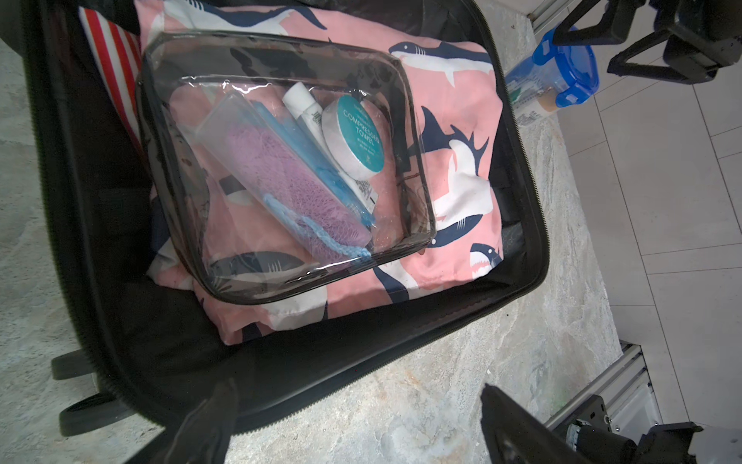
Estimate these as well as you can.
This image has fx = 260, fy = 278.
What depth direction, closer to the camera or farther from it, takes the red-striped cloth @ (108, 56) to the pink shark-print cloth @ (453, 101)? farther
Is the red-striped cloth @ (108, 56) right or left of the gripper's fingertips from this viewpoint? left
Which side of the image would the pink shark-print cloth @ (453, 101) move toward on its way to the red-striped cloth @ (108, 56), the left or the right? left
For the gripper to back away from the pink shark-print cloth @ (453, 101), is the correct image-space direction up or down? down
